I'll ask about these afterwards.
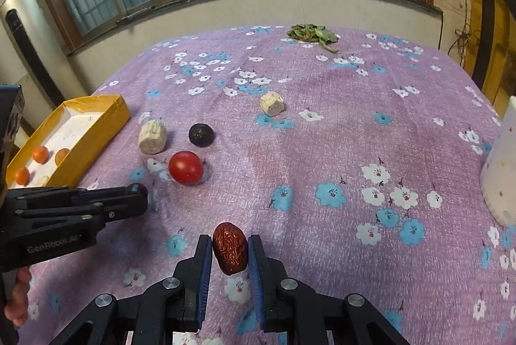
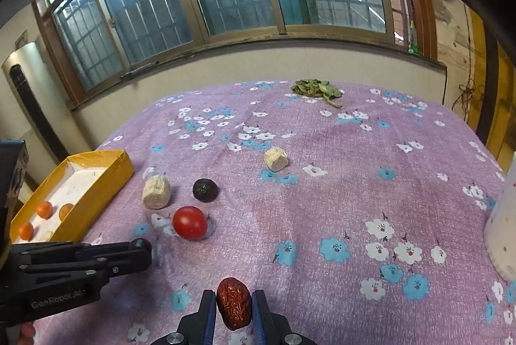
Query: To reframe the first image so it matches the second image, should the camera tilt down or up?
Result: up
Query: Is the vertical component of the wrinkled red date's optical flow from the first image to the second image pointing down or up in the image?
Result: down
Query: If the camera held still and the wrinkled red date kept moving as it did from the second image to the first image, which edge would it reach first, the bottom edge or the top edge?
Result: the top edge
